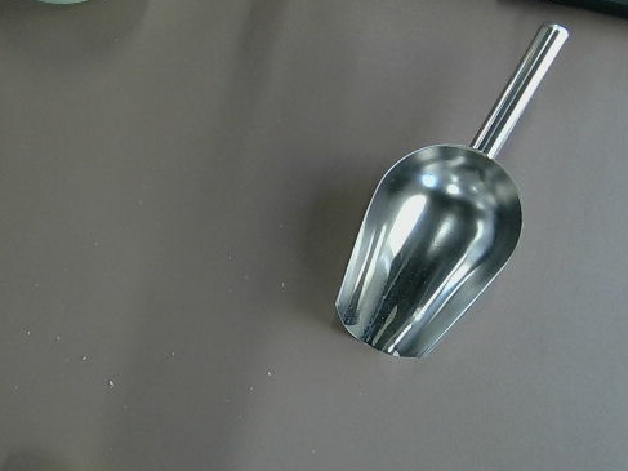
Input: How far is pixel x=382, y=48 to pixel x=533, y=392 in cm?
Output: 27.1 cm.
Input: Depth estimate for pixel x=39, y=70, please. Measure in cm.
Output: 45.2 cm.
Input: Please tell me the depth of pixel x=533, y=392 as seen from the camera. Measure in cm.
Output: 42.0 cm.
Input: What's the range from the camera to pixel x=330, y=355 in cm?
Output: 42.4 cm.
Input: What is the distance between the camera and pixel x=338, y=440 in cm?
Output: 41.7 cm.
